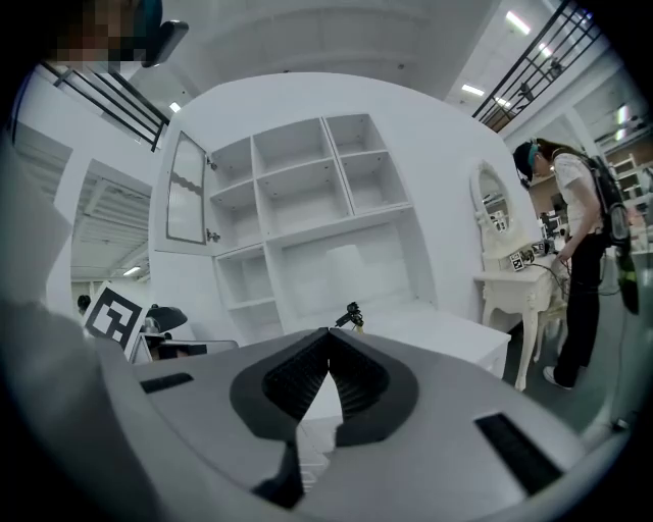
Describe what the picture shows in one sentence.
A wide-angle view over a gripper shows a mostly empty white shelf unit with an open door, and a person wearing a backpack standing at a white vanity table on the right.
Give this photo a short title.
Gripper facing a white shelf unit
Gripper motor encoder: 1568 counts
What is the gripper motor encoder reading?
1568 counts
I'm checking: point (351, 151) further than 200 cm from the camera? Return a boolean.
False
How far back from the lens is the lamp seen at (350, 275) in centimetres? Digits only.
46.6
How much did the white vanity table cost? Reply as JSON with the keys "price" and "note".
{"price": null, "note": "The price can't be told from the photo."}
